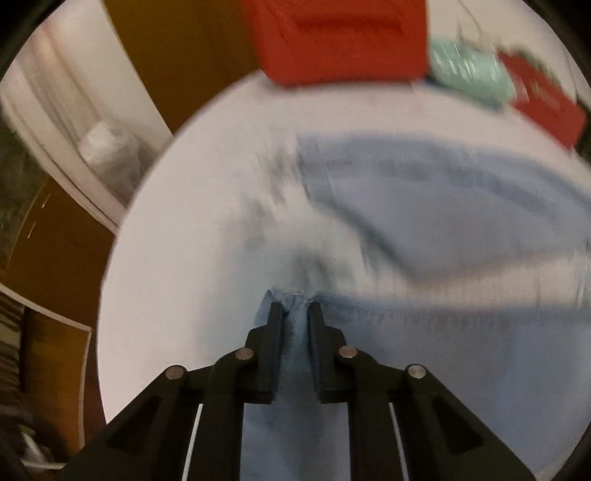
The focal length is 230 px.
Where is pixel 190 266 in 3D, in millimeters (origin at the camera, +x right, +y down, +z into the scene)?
(-91, 13, 192)

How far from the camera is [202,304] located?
17.4 cm

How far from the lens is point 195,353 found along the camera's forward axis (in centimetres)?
15.5

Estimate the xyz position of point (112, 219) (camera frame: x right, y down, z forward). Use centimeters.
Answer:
(-104.2, -18.3, 101.1)

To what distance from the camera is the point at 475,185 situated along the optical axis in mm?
182

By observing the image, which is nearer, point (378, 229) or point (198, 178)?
point (378, 229)

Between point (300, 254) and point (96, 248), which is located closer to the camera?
point (300, 254)

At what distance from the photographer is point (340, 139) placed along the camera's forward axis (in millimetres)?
236

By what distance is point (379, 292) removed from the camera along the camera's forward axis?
0.156 metres

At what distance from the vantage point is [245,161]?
0.243 meters

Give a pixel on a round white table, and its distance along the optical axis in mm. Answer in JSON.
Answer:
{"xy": [177, 259], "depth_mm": 198}

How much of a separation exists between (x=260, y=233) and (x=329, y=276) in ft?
0.231

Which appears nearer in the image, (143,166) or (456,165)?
(456,165)

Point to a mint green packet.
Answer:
[469, 74]

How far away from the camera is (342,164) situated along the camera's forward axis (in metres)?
0.218

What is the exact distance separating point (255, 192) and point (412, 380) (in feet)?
0.660

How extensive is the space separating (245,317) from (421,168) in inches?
8.68

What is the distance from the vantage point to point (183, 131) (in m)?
0.315

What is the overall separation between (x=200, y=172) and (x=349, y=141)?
0.180 metres
